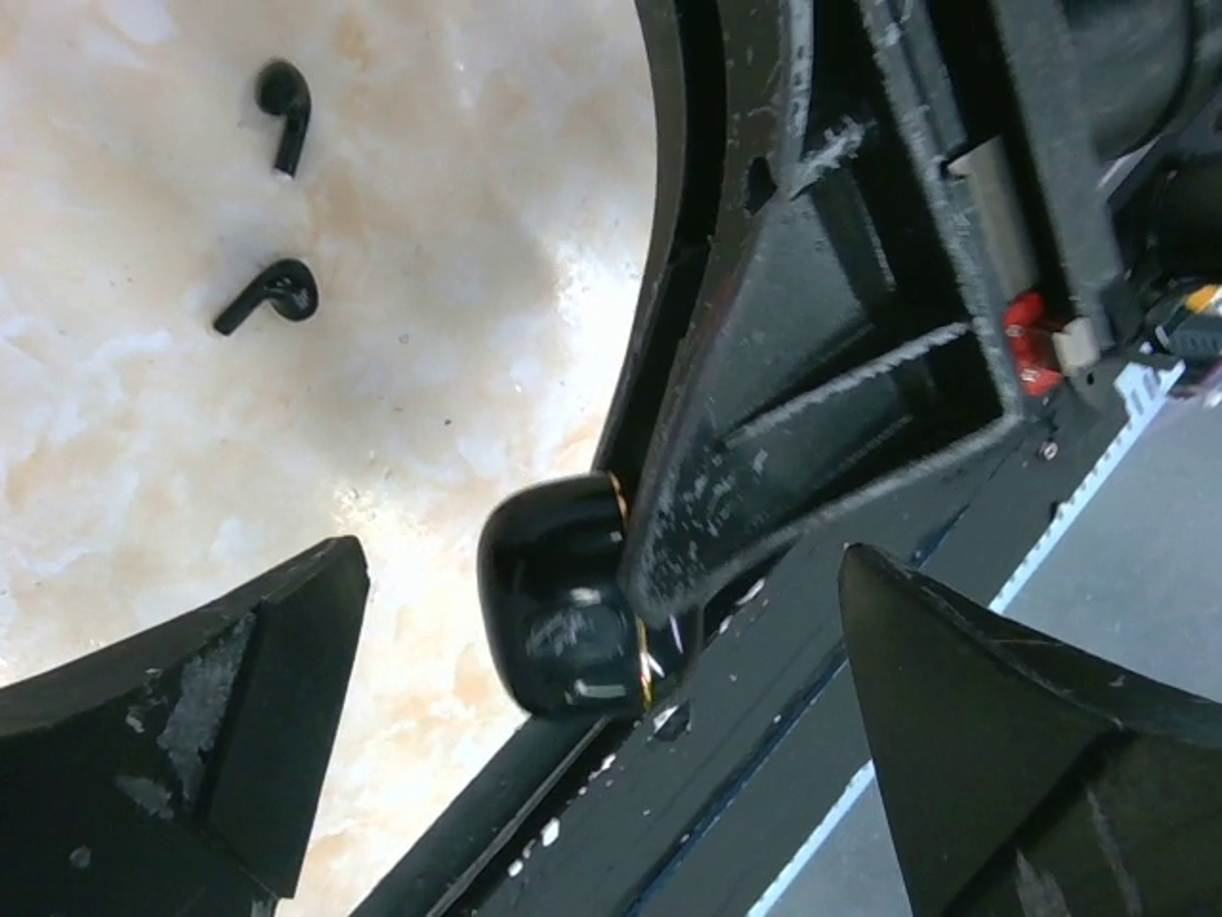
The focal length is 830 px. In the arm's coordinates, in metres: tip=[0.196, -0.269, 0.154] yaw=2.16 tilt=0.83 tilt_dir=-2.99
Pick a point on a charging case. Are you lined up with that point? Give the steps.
Charging case: at (556, 598)
Going straight down, the gripper lands at: (419, 461)
Error right in the picture ≈ -0.004 m
Error up in the picture ≈ -0.008 m
Picture right, in the arm's axes = (cos(yaw), sin(yaw)) = (cos(2.16), sin(2.16)) = (-0.556, 0.831)
Picture up, in the arm's axes = (-sin(yaw), cos(yaw)) = (-0.831, -0.556)
Move = error right × picture right + error up × picture up = -0.004 × (-0.556, 0.831) + (-0.008) × (-0.831, -0.556) = (0.009, 0.001) m
New position = tip + move = (0.196, -0.269) + (0.009, 0.001) = (0.205, -0.268) m
Distance to move = √(0.009² + 0.001²) = 0.009 m
Lined up (within 0.02 m)? 0.009 < 0.02, so yes
